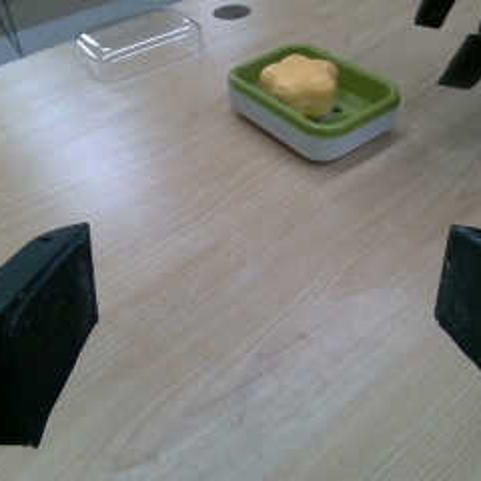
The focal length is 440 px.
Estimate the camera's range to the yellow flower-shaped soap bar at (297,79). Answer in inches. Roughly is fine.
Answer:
Its depth is about 14 inches.
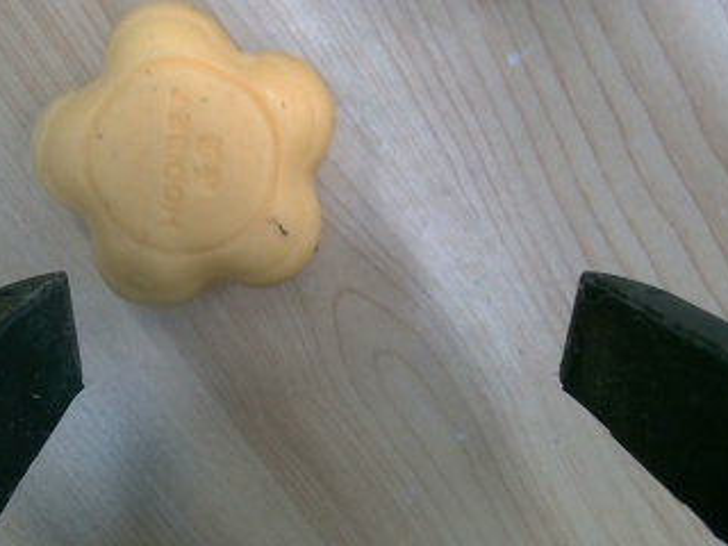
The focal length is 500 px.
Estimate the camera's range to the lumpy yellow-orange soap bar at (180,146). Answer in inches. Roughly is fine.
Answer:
Its depth is about 4 inches.
